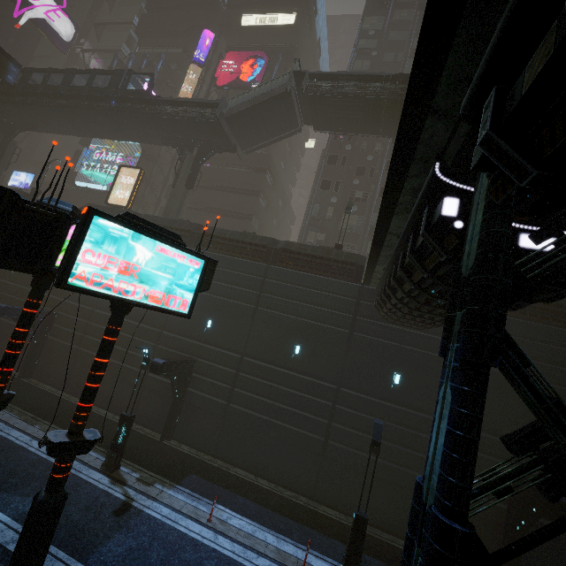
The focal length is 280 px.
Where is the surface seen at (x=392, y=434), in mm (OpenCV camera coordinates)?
(5684, 7893, 14727)

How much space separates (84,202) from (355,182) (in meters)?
34.8

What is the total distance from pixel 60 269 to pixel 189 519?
1156cm

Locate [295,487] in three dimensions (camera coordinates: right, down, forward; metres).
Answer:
(0.70, 11.11, 15.36)

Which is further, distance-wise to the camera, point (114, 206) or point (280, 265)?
point (114, 206)

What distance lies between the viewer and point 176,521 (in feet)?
36.0

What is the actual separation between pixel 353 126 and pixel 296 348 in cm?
1940

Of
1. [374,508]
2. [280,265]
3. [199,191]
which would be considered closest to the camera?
[374,508]

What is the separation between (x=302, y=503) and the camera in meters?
14.4

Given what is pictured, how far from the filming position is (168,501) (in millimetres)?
11875

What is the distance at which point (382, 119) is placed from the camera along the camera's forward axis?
22.7 m

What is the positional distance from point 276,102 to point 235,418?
23813mm

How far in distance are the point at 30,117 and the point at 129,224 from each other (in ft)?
131

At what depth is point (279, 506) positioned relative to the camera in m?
13.7

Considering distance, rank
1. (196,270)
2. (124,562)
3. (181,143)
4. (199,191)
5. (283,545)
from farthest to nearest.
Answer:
(199,191)
(181,143)
(283,545)
(124,562)
(196,270)

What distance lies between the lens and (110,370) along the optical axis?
62.8 ft

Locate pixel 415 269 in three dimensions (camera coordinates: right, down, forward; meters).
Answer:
(3.47, -0.36, 7.44)

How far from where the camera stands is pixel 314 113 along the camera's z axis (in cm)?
2386

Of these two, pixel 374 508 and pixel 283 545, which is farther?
pixel 374 508

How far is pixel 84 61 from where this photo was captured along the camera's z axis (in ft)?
169

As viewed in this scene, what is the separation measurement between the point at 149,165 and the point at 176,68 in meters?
16.1

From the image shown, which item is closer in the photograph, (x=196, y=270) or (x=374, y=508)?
(x=196, y=270)

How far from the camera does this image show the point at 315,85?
21562mm
